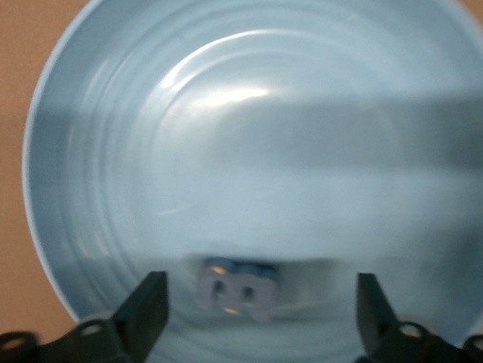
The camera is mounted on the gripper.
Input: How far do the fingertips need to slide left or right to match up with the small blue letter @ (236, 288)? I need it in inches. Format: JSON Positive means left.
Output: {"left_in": 0.5}
